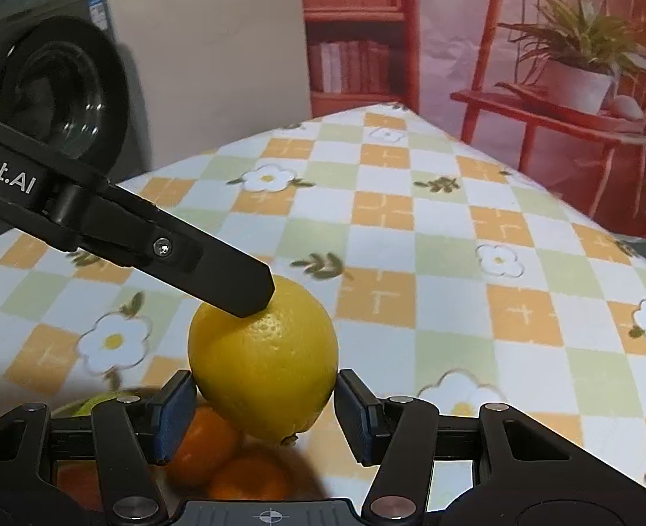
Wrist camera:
How much farther away does pixel (0, 246) sit than pixel (241, 422)? I need it in m. Round it. Format: JSON -> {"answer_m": 0.23}
At what distance from the camera does pixel (184, 90) appear? I need it in m. Round it. Format: JSON -> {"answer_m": 1.17}
Seen from the camera, which is farther off, pixel (383, 437) or pixel (191, 483)? Format: JSON -> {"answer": "pixel (191, 483)"}
What depth does the camera see pixel (469, 33) at? I need it in m. Round it. Format: JSON -> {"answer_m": 0.68}
What is the distance between pixel (383, 437) and pixel (469, 33), measured point to point? I need it in m. Round it. Format: JSON -> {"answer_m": 0.78}
